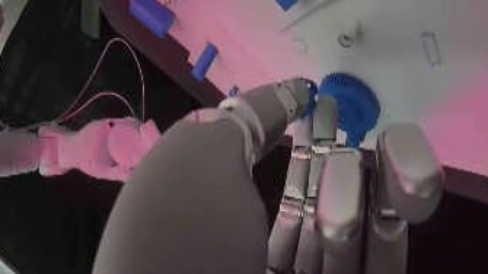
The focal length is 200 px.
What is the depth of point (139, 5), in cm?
20.5
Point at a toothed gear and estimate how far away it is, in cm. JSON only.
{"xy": [353, 102], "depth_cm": 15.0}
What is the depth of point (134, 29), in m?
0.408
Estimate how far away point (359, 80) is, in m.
0.141
